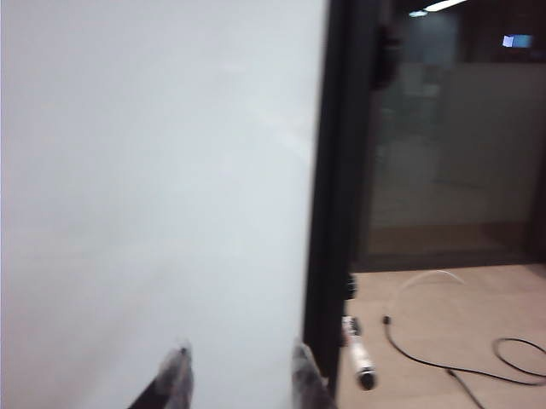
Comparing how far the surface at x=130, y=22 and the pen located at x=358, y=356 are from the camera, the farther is the pen located at x=358, y=356.
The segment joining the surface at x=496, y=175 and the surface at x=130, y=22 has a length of 92.6 in.
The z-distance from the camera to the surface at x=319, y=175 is 12.8 in.
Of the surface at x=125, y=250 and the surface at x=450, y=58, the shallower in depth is the surface at x=125, y=250.
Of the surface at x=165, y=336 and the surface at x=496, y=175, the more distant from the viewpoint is the surface at x=496, y=175.
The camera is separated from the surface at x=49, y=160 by 12.1 in.
